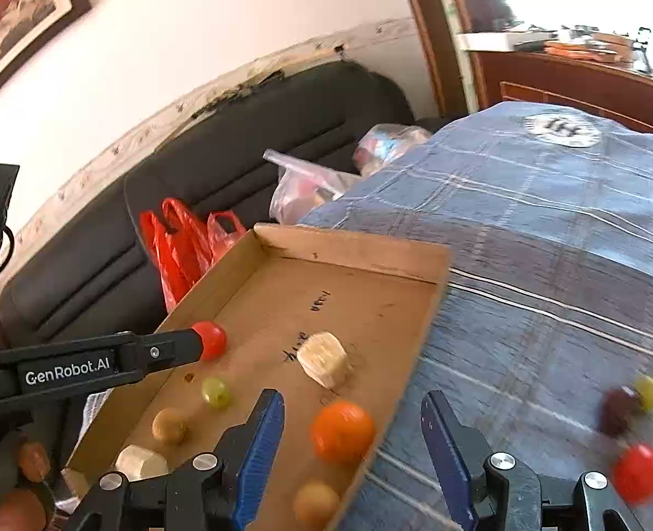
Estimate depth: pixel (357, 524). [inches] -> 5.6 in
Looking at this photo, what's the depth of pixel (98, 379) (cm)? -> 9.0 cm
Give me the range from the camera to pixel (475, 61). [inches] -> 36.3 in
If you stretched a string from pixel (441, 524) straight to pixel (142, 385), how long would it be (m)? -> 0.255 m
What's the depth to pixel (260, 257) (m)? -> 0.353 m
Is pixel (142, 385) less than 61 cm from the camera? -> yes
